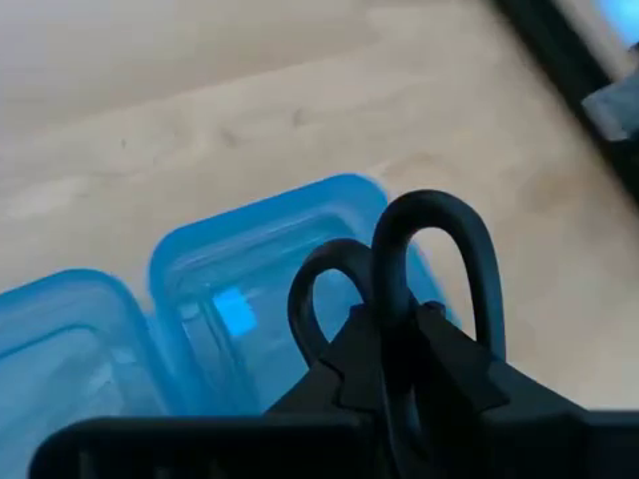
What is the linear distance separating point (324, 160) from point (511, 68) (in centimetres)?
21.9

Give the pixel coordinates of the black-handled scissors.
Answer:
[405,288]

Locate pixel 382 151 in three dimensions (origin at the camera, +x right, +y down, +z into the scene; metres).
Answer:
(0.044, -0.061, 0.297)

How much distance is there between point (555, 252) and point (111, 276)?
0.299 metres

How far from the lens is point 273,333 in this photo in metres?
0.230

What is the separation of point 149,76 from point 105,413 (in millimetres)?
185

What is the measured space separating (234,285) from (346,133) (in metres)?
0.129

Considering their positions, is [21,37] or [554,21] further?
[554,21]

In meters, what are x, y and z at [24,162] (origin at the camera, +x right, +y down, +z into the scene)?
(-0.147, -0.038, 0.224)

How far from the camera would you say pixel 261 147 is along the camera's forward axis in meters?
0.268

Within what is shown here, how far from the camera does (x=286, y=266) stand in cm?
24.6

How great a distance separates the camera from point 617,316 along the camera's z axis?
0.314 metres

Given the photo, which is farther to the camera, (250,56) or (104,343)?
(250,56)

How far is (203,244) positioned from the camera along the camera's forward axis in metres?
0.237

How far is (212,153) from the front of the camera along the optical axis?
0.257 m

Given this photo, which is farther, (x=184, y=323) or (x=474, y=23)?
(x=474, y=23)

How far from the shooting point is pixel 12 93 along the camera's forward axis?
0.234m

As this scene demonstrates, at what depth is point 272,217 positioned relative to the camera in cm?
25.4
